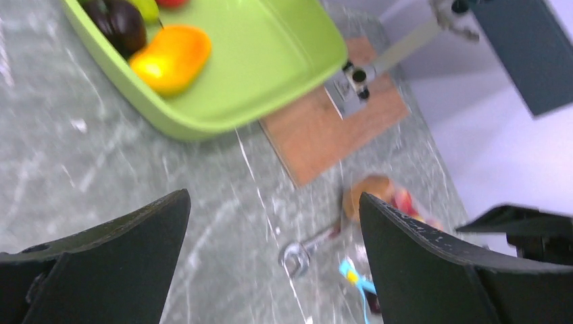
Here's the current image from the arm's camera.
If a tool sits on the right side of the purple eggplant at (116, 17) in the camera's view and pushes it sideways, will the purple eggplant at (116, 17) move away from the gripper?
Answer:
yes
Which side edge, left or right, could the purple eggplant at (116, 17) reach only after the longer sideways trip?
Answer:
right
Turn the image a quarter turn anticlockwise: which of the purple eggplant at (116, 17) or the small wrench at (295, 254) is then nearer the left-hand edge?
Answer:
the purple eggplant
